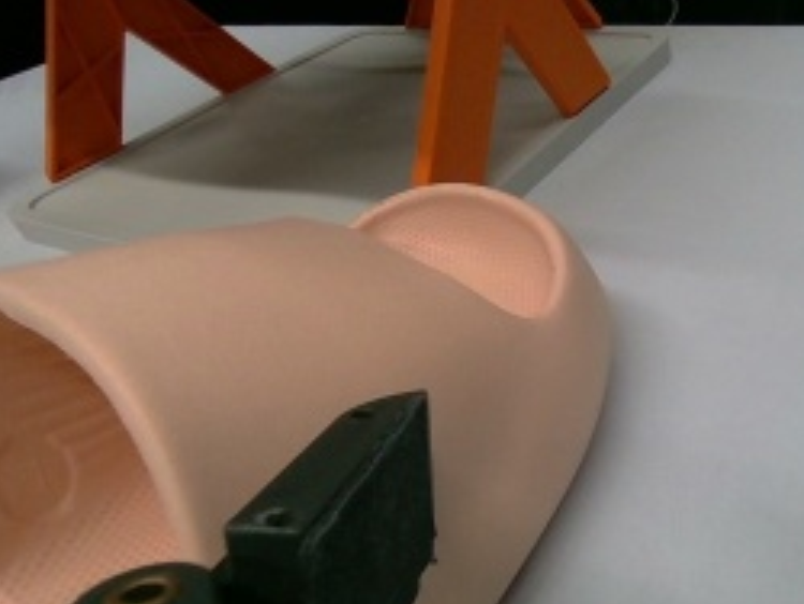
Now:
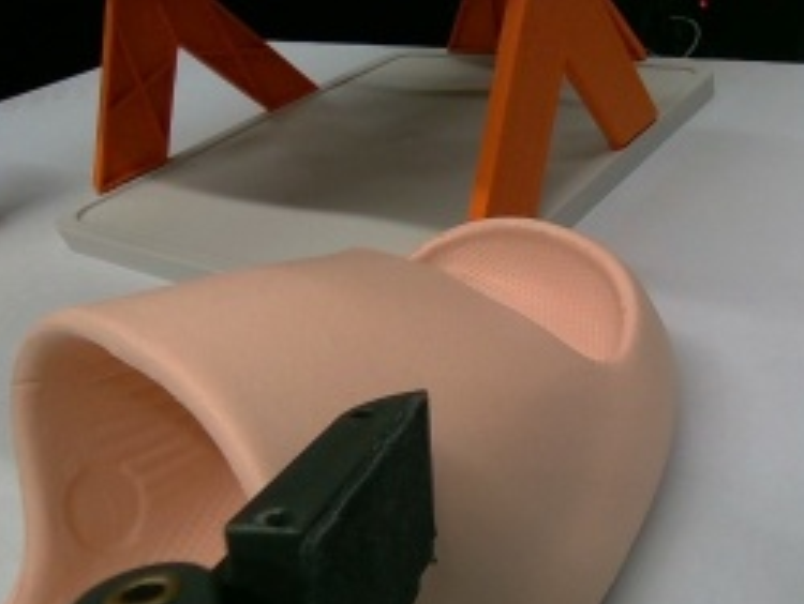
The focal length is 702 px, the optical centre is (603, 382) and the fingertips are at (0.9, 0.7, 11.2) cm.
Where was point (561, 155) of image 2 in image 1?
[511, 125]
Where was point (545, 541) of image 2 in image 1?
[465, 495]
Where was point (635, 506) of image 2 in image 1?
[563, 460]
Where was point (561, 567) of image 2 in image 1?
[482, 521]
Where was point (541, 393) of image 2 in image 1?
[461, 349]
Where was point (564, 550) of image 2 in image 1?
[485, 503]
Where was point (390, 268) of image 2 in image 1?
[313, 232]
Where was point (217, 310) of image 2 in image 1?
[124, 274]
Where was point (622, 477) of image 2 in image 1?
[548, 429]
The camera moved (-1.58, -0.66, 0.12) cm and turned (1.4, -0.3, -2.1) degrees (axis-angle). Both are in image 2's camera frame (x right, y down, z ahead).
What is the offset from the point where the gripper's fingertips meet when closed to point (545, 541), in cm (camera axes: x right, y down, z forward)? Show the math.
Same point in image 1: (465, 495)
Lens distortion: small
Without the rotation = (465, 495) rotated by (-1.4, 0.3, 2.1) degrees = (464, 507)
Shift in x = 464 − 545 = -81 px
Pixels from centre = 464 − 603 = -139 px
Depth = (focal length × move right − pixels from centre × move ahead) ÷ shift = (702 × (-1.58) − (-139) × 0.12) ÷ (-81) = (-1109.16 − (-16.68)) ÷ (-81) = -1092.48 ÷ (-81) = 13.5 cm
Right of the camera = (x − centre x) × depth ÷ focal length = (545 − 603) × 13.5 ÷ 702 = -1.1 cm
Down from the camera = (y − centre y) × depth ÷ focal length = (541 − 382) × 13.5 ÷ 702 = 3.1 cm
From the fingertips = (right, down, depth) − fingertips = (-1.1, 3.1, 13.5) − (0.9, 0.7, 11.2) = (-2.0, 2.4, 2.3) cm
If I closed now, would that point be between the fingertips? no
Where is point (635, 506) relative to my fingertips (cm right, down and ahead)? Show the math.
Same point in image 1: (563, 460)
Lens distortion: small
Without the rotation = (563, 460) rotated by (-1.4, 0.3, 2.1) degrees = (563, 476)
Shift in x = 563 − 635 = -72 px
Pixels from centre = 563 − 603 = -40 px
Depth = (focal length × move right − pixels from centre × move ahead) ÷ shift = (702 × (-1.58) − (-40) × 0.12) ÷ (-72) = (-1109.16 − (-4.8)) ÷ (-72) = -1104.36 ÷ (-72) = 15.3 cm
Right of the camera = (x − centre x) × depth ÷ focal length = (635 − 603) × 15.3 ÷ 702 = 0.7 cm
Down from the camera = (y − centre y) × depth ÷ focal length = (506 − 382) × 15.3 ÷ 702 = 2.7 cm
From the fingertips = (right, down, depth) − fingertips = (0.7, 2.7, 15.3) − (0.9, 0.7, 11.2) = (-0.2, 2.0, 4.1) cm
If I closed now, would that point be between the fingertips? no
